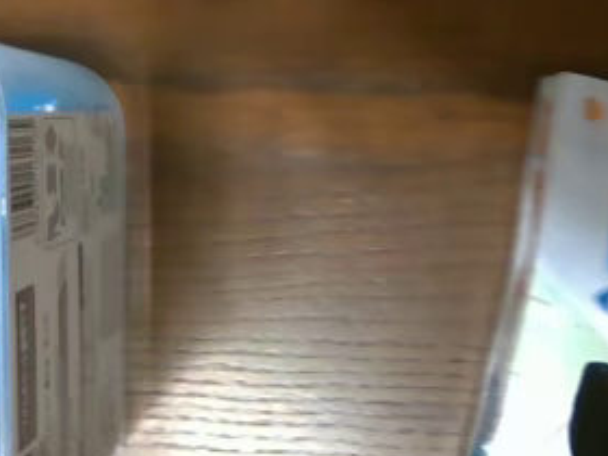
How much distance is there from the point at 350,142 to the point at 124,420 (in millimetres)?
98

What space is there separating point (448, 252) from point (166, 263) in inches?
2.91

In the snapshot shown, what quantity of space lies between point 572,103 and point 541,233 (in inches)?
1.07

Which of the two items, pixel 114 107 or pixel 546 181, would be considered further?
pixel 114 107

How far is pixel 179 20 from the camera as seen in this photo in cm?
18.0

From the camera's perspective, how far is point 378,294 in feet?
0.599

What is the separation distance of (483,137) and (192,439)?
111mm

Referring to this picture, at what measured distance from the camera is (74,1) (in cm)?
18.4

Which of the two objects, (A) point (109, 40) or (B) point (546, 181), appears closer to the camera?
(B) point (546, 181)

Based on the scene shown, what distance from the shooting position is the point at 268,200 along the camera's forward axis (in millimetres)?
184

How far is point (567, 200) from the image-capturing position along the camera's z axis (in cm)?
14.5

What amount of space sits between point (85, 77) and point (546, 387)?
13.0 centimetres

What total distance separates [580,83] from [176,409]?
131mm

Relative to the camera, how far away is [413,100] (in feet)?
0.573

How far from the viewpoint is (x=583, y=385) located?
0.098 m

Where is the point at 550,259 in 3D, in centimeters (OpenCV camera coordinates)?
(5.0, 0.6, 14.6)

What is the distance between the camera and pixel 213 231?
0.613 feet

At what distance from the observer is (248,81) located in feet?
0.590

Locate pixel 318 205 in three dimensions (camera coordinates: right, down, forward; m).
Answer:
(0.003, -0.006, 0.182)

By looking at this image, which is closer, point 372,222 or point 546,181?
point 546,181

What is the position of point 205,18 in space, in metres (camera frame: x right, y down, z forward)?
(-0.026, -0.055, 0.179)
